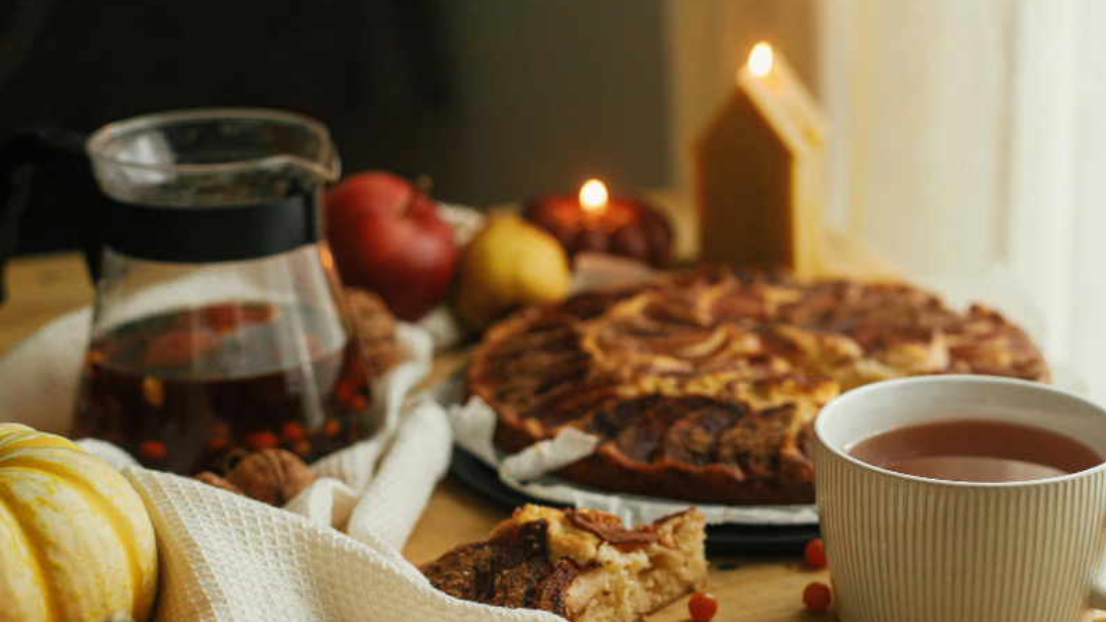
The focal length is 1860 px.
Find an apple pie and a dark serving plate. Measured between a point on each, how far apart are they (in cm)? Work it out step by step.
Apple pie: at (719, 376), depth ≈ 78.1 cm
Dark serving plate: at (714, 535), depth ≈ 69.7 cm
Gap across the image ≈ 5.9 cm
Depth gap = 78.1 - 69.7 = 8.4 cm
Total distance = √(gap across the image² + depth gap²) = √(5.9² + 8.4²) = 10.3 cm
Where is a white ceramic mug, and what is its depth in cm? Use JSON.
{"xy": [982, 530], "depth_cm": 58.3}
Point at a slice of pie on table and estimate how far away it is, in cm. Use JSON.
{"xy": [579, 565], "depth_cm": 63.5}
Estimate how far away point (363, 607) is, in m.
0.609
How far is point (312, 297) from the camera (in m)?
0.755
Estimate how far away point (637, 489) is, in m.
0.717
